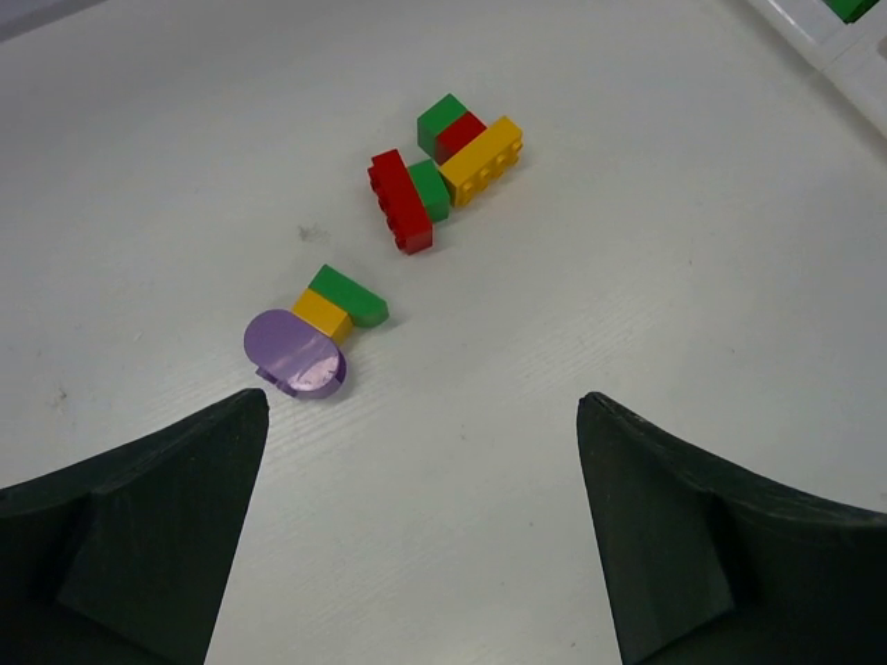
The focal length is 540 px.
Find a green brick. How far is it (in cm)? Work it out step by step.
Position in the image: (430, 186)
Endpoints: (418, 162), (445, 218)
Size in pixels = √((445 - 418)² + (218 - 162)²) = 62 px
Actual size ≈ 4.1 cm
Depth = focal length × actual size / size in pixels = 540 × 4.1 / 62 = 35.7 cm
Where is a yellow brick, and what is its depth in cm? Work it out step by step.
Position in the image: (491, 153)
Endpoints: (448, 189), (519, 129)
Size in pixels = √((519 - 448)² + (189 - 129)²) = 93 px
Actual size ≈ 6.6 cm
Depth = focal length × actual size / size in pixels = 540 × 6.6 / 93 = 38.3 cm
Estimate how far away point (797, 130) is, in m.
0.412
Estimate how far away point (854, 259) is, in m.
0.388
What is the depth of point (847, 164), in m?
0.406
